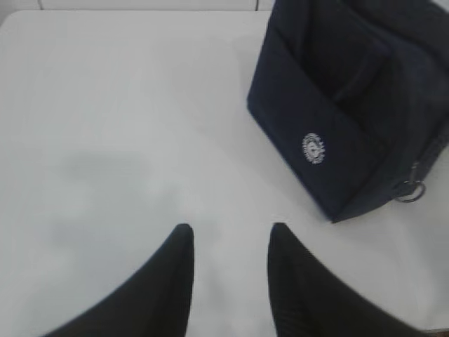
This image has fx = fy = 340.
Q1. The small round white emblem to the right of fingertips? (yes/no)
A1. yes

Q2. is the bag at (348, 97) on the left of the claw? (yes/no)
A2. no

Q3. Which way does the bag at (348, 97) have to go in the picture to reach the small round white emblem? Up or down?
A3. down

